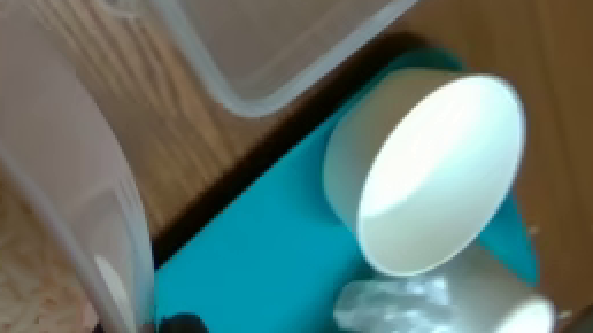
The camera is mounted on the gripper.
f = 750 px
depth from camera for point (228,125)
Give it in cm. Tell me briefly. Answer: 38.2 centimetres.
Estimate how far from the lens point (449,14) is. Give it in cm. Answer in a sentence. Answer: I'd estimate 44.6 centimetres.
i need the depth for point (210,125)
Give it in cm. Tell me briefly. Answer: Somewhere near 37.5 centimetres.
Now find how far point (210,125) is from point (449,313). Give it in cm. Tell me briefly. Answer: approx 19.1 centimetres
